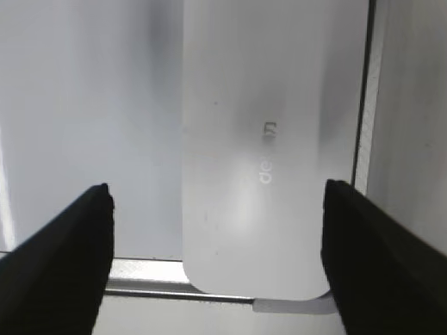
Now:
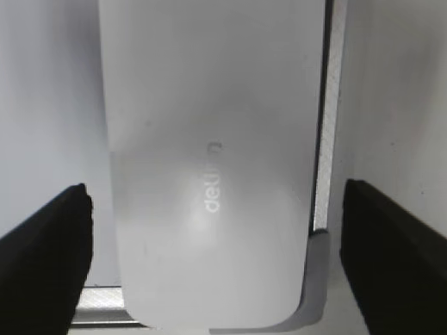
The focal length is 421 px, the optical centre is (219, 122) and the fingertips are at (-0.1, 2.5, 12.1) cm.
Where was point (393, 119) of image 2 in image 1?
[428, 119]
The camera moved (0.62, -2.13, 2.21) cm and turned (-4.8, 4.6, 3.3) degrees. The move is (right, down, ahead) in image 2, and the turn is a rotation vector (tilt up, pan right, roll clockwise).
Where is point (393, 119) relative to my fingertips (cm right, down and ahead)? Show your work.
Match in image 1: (428, 119)
Lens distortion: small
With the camera's turn undone = (428, 119) rotated by (4.8, -4.6, -3.3) degrees = (387, 74)
Disparity in y = 74 - 119 = -45 px
Pixels from centre = 74 - 122 = -48 px
Depth = (focal length × move down - pixels from centre × move ahead) / disparity = (421 × (-2.13) - (-48) × 2.21) / (-45) = (-896.73 - (-106.08)) / (-45) = -790.65 / (-45) = 17.6 cm
Right of the camera = (x - centre x) × depth / focal length = (393 - 219) × 17.6 / 421 = 7.3 cm
Down from the camera = (y - centre y) × depth / focal length = (119 - 122) × 17.6 / 421 = -0.1 cm
From the fingertips = (right, down, depth) - fingertips = (7.3, -0.1, 17.6) - (-0.1, 2.5, 12.1) = (7.4, -2.6, 5.5) cm
If I closed now, would that point be between the fingertips? no
